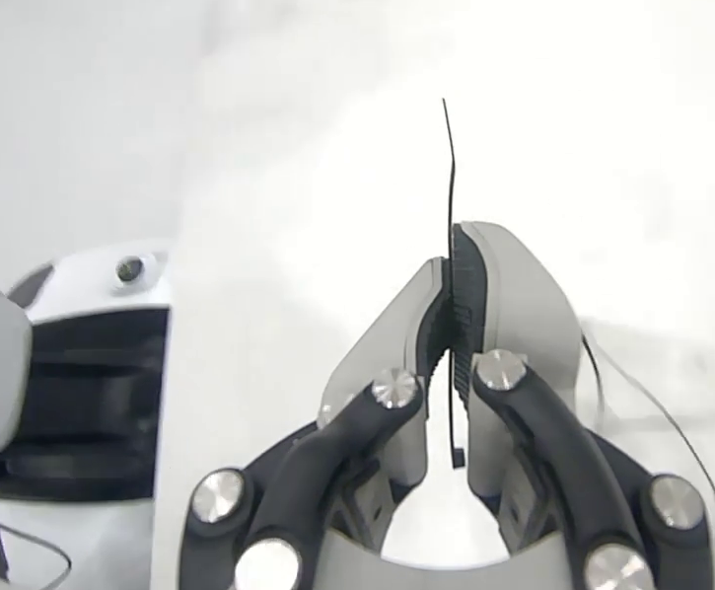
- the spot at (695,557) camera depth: 5.9 centimetres
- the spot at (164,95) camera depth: 159.9 centimetres
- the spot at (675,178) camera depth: 21.3 centimetres
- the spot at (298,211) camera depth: 32.5 centimetres
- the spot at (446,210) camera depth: 27.2 centimetres
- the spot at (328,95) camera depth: 33.7 centimetres
